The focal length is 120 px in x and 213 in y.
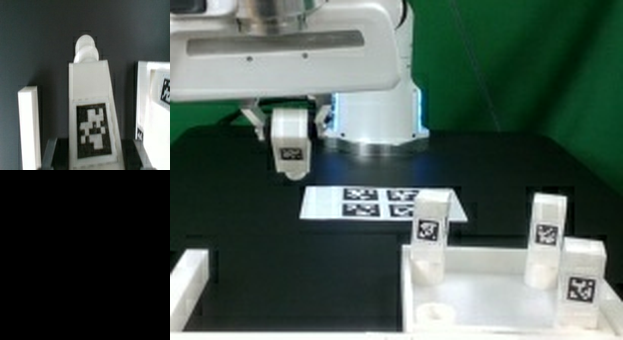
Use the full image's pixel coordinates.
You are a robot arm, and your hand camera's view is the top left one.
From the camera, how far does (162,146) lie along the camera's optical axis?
0.246m

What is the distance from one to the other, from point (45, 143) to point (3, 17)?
145 millimetres

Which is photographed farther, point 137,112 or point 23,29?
point 137,112

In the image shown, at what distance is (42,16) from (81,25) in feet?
0.227

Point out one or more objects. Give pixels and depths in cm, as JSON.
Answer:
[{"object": "white bar", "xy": [28, 125], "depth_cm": 19.6}]

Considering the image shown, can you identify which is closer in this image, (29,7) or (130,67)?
(29,7)

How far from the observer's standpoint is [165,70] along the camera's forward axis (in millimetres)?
178

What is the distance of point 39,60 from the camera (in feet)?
0.713

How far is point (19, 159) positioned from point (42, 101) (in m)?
0.076

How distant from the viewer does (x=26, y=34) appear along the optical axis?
0.698 feet

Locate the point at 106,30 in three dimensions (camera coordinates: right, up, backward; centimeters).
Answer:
(3.8, 5.6, -22.5)

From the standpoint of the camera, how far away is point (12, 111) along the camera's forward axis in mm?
219

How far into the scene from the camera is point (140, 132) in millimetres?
223

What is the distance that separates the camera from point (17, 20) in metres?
0.210

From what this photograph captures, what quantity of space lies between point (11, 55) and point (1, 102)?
0.051 m

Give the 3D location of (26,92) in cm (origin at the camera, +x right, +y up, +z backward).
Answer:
(-9.4, -0.8, -18.9)

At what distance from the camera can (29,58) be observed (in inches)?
8.48
